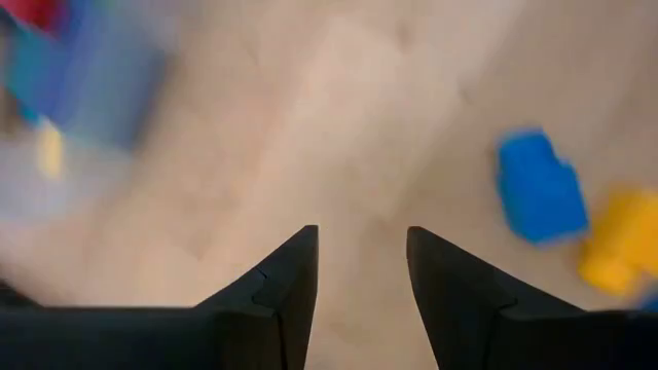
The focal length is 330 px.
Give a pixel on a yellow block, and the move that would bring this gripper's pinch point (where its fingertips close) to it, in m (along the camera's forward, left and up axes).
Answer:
[614, 247], offset (0.067, -0.141, -0.012)

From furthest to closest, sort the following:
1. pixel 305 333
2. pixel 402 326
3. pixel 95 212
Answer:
pixel 95 212
pixel 402 326
pixel 305 333

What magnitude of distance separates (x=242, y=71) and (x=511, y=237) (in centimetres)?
20.5

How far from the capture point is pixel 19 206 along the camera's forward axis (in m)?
0.260

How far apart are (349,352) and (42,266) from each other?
0.828 ft

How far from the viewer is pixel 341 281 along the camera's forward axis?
9.07 inches

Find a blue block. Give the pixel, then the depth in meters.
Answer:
[540, 195], 0.175 meters

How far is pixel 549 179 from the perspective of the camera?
0.173 m

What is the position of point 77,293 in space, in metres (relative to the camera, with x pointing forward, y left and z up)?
(0.264, 0.204, -0.084)

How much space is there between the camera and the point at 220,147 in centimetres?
22.9

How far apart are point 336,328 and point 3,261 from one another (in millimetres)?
277

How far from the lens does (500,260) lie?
214 mm

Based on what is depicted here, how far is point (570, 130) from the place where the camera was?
0.197 m

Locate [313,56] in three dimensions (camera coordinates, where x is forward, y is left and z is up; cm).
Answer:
(21.2, 1.2, 8.4)

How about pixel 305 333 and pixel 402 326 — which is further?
pixel 402 326

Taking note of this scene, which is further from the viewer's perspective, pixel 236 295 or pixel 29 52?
pixel 29 52

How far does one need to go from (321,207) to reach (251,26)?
12.7 cm

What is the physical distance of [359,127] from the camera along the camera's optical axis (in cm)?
21.4

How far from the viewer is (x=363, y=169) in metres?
0.217
